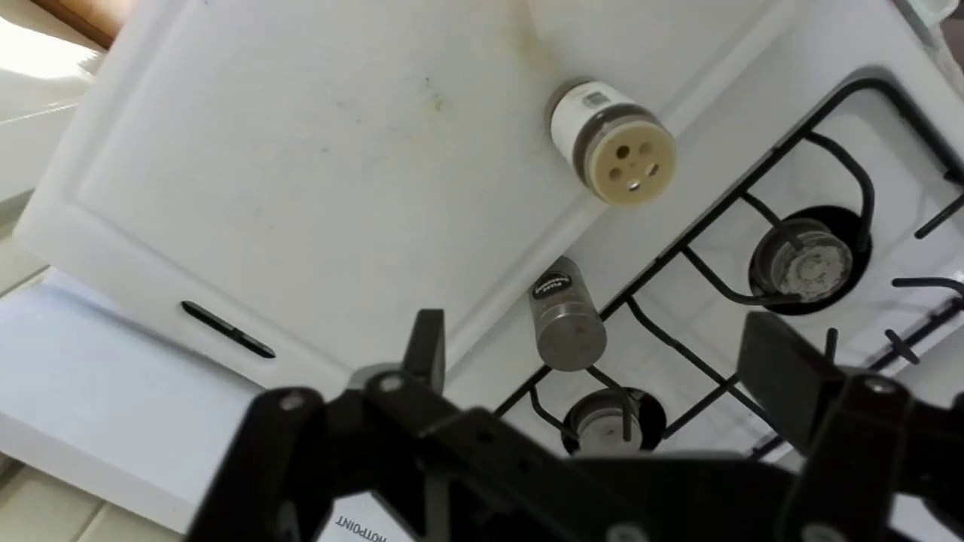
[request] Between the tan-capped jar at (614, 142) and the smooth white cover at (300, 210), which is at greater depth?
[reply] Of the pair the tan-capped jar at (614, 142) and the smooth white cover at (300, 210), the one farther out is the smooth white cover.
[request] In this image, is the grey-lidded jar at (565, 309) narrower than 7 centimeters? (Y/N)
[reply] Y
[request] What is the length of the grey-lidded jar at (565, 309) at its widest or tallest, whichever is longer?
[reply] The true length of the grey-lidded jar at (565, 309), not its pixel size, is 7.3 centimeters.
[request] If you measured straight from the grey-lidded jar at (565, 309) to the tan-capped jar at (614, 142) with a ruler, what would you get?
[reply] distance from the grey-lidded jar at (565, 309) to the tan-capped jar at (614, 142) is roughly 13.9 centimeters
